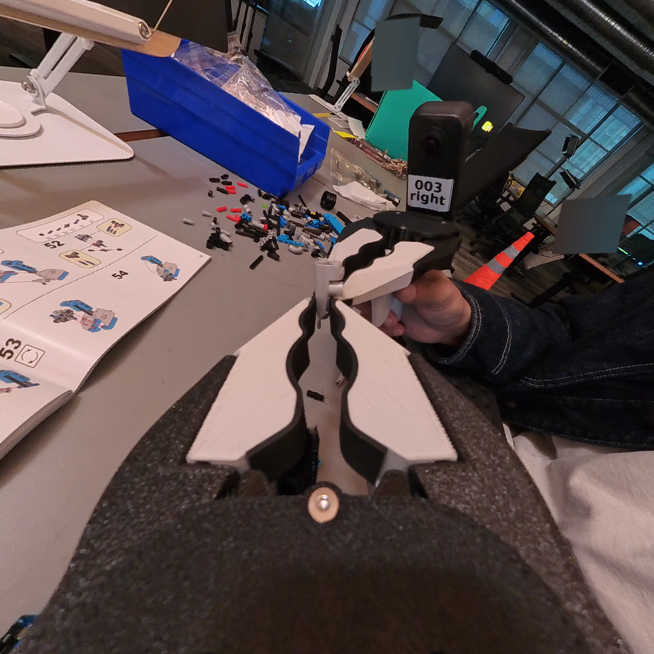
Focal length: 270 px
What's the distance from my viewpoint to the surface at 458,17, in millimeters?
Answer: The surface at 458,17 sits about 4629 mm away.
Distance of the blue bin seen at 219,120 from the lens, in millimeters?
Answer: Around 413 mm.
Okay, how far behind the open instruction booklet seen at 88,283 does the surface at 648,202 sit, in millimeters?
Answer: 4373 mm behind.
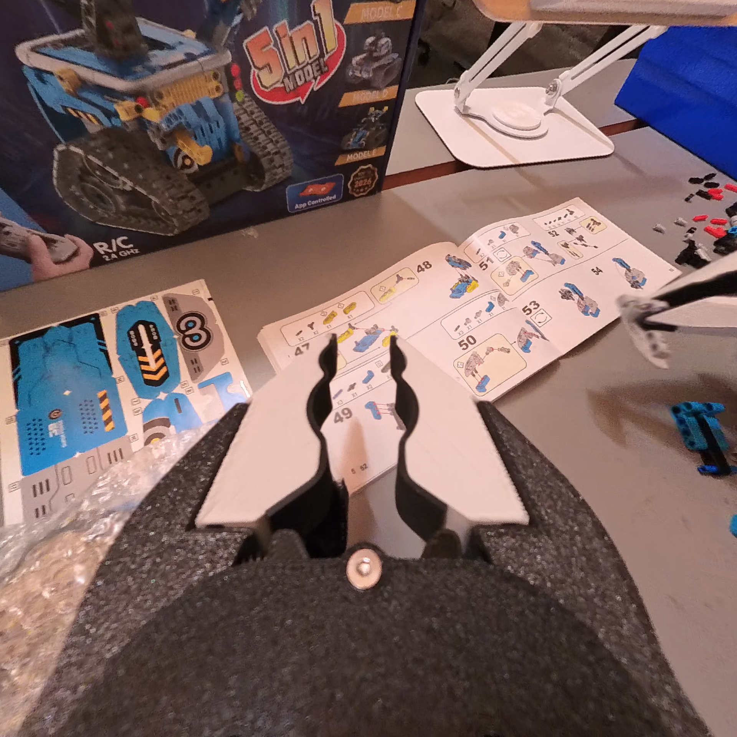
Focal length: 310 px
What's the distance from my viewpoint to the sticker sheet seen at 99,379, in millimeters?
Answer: The sticker sheet seen at 99,379 sits about 193 mm away.
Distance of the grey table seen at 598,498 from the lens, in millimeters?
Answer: Around 191 mm.
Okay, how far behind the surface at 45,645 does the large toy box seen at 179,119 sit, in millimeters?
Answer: 75 mm behind.
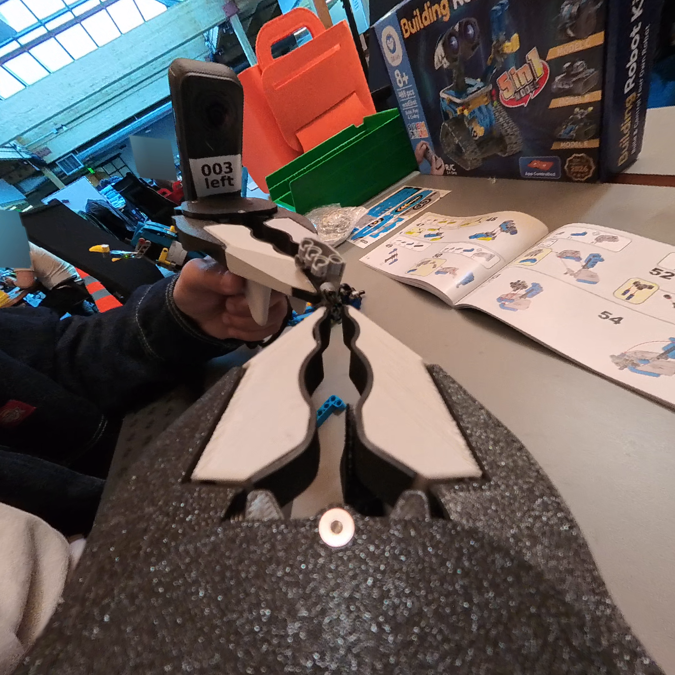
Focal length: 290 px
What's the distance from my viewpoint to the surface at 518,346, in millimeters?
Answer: The surface at 518,346 sits about 221 mm away.
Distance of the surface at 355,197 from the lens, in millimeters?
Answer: Around 572 mm.
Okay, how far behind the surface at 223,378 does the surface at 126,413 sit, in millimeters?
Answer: 265 mm behind.
